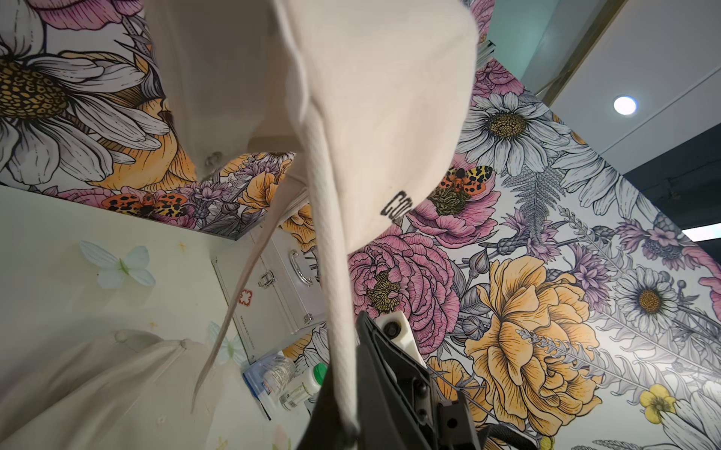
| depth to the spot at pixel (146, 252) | 48.4 centimeters |
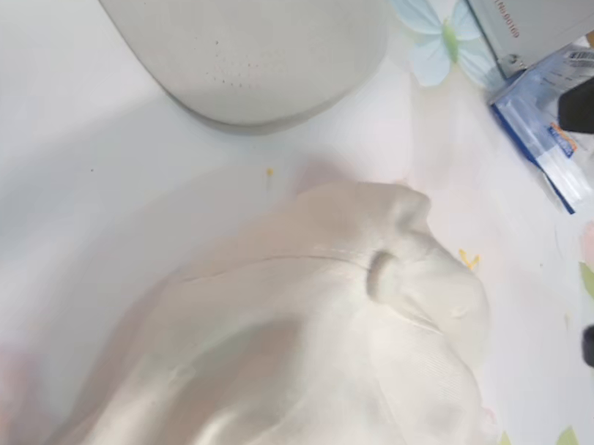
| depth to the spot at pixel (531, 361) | 34.6 centimeters |
